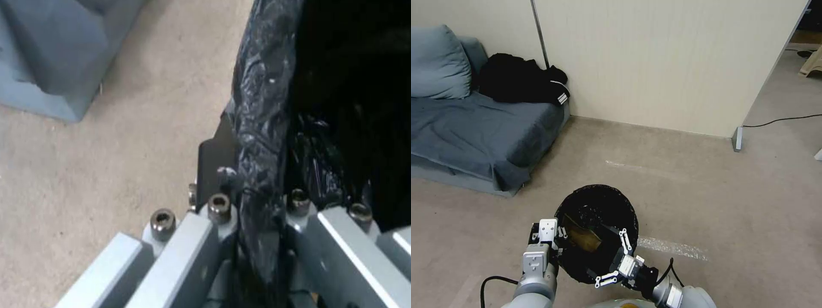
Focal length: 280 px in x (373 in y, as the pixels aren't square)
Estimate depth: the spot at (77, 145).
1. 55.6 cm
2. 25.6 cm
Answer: 1
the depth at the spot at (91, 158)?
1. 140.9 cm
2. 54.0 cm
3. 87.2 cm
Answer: 2
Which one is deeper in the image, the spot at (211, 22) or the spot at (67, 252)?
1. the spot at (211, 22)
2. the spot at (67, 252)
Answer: 1
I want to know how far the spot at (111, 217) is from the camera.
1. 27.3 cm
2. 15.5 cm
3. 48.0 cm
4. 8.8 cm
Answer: 3
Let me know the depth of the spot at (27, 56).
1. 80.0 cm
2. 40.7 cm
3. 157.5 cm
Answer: 2
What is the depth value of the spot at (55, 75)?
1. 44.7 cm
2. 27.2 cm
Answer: 1
